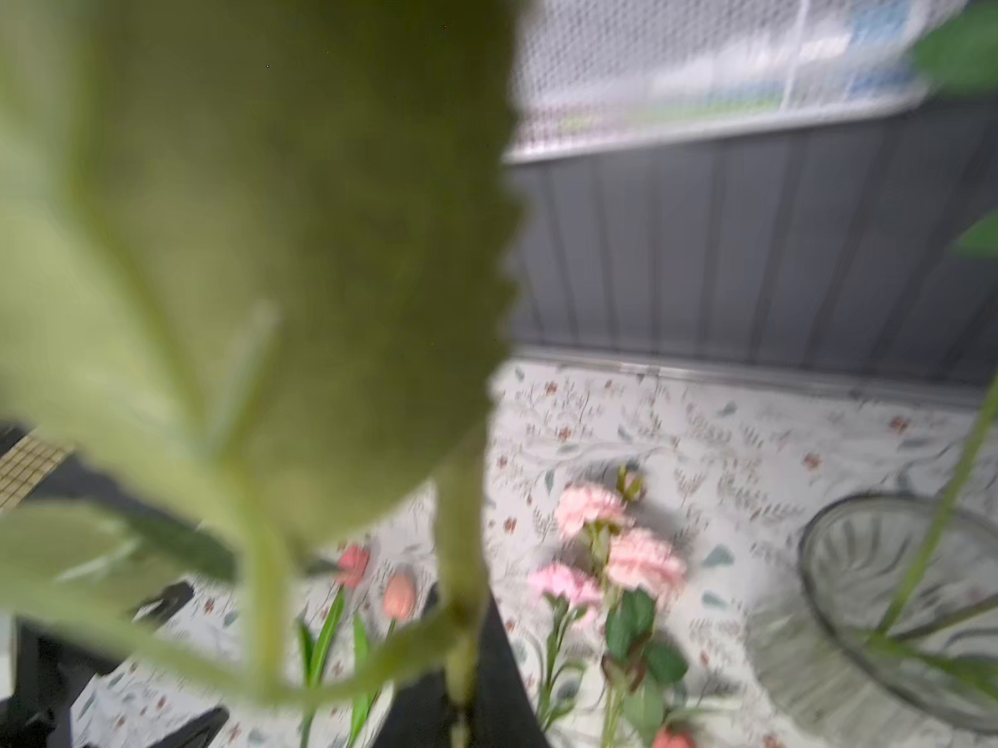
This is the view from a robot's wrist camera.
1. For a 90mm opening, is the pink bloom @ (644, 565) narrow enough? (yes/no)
yes
